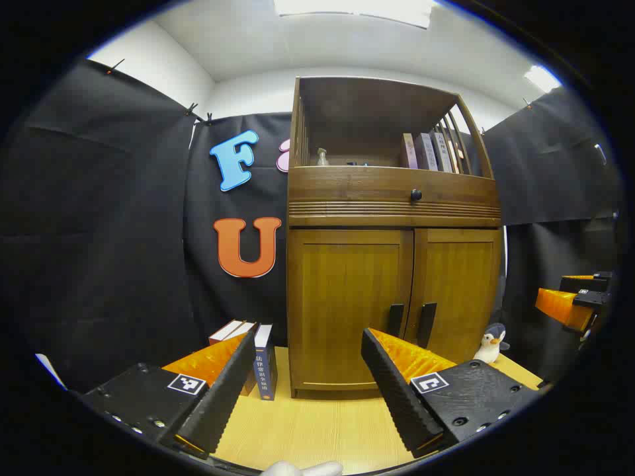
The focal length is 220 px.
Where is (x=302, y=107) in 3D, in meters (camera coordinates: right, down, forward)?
(-0.046, -0.489, 0.573)

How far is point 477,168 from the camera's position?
0.95 meters

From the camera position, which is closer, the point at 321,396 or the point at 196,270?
the point at 321,396

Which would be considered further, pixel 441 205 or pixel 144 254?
pixel 144 254

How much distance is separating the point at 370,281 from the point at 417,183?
0.27 meters

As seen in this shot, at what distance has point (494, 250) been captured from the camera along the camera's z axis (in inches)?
16.06

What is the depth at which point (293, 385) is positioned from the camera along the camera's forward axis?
44.8 cm

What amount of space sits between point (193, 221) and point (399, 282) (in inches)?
36.26

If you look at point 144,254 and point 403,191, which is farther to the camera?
point 144,254

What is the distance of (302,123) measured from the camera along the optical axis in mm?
557

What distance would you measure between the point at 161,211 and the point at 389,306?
3.048 ft

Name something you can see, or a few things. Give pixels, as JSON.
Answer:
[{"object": "penguin toy", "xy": [491, 344]}]

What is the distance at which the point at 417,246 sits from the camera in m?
0.42

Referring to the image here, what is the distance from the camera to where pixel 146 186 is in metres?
0.64

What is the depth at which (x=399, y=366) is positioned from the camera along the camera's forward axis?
0.09 m

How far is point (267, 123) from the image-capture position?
0.95 meters

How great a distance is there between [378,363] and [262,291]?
867mm

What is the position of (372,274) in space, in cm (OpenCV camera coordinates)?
(11.7, 8.8, 43.0)
